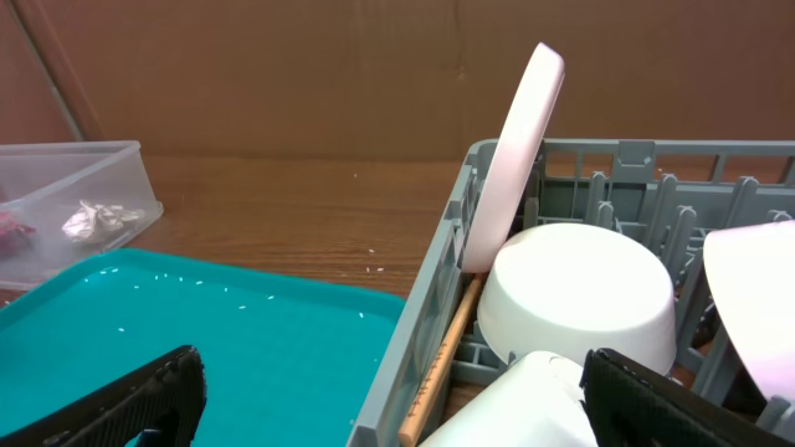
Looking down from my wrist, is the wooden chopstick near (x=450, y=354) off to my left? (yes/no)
no
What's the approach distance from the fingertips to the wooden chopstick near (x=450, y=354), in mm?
Close to 108 mm.
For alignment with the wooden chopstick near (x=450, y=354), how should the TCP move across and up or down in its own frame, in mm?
Go 32 mm to the right and 95 mm down.
